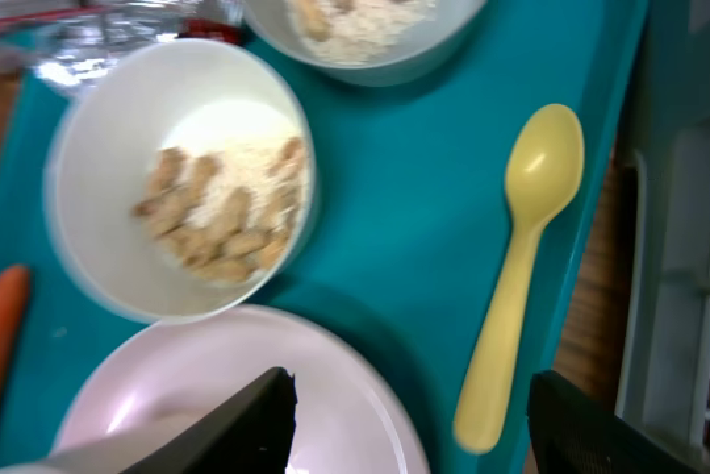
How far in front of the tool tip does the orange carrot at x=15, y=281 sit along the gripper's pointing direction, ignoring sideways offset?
123 mm
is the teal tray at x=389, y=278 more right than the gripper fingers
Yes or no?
No
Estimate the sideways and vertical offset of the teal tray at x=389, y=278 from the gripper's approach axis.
11 mm to the left, 36 mm down
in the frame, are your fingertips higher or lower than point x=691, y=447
Higher
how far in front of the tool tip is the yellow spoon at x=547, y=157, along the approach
120 mm
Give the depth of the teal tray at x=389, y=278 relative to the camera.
211 mm
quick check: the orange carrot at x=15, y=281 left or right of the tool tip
Left
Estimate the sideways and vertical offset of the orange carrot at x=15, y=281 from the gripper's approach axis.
214 mm to the left, 46 mm down
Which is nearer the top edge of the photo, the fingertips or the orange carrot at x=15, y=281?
The orange carrot at x=15, y=281
